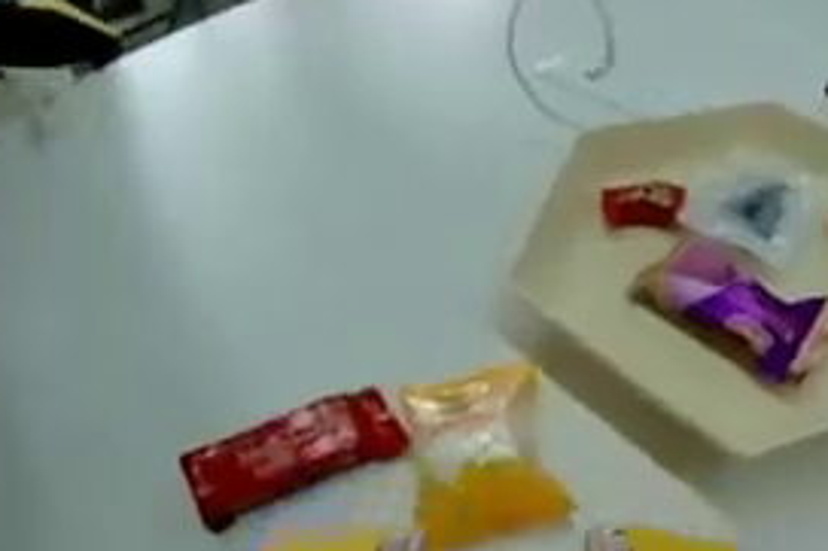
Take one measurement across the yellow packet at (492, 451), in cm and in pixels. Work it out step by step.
True span ≈ 4.1 cm
Endpoints: (417, 472), (535, 440)
Apparent span = √((535 - 417)² + (472 - 440)²) = 122 px
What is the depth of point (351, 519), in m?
0.207
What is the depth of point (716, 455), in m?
0.214
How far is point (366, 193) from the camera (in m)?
0.362
